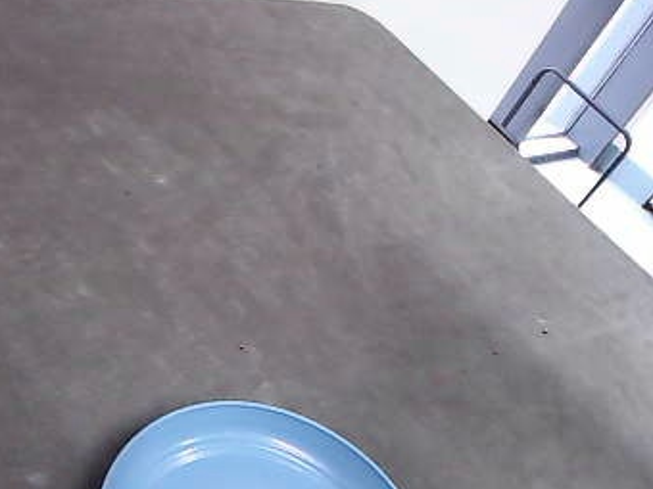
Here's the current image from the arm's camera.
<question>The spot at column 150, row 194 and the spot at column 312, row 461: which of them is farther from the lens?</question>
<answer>spot at column 150, row 194</answer>
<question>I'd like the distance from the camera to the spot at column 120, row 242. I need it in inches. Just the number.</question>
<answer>24.3</answer>
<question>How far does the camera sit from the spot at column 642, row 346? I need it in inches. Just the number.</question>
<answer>34.7</answer>
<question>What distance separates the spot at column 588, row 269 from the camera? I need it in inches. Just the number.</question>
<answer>37.6</answer>
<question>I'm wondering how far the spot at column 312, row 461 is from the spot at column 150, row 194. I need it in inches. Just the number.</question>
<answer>10.2</answer>
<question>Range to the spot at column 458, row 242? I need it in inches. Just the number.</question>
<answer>33.9</answer>
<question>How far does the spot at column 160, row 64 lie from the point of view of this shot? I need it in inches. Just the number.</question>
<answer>33.0</answer>
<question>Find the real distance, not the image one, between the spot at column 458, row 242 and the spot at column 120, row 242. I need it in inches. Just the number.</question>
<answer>14.4</answer>
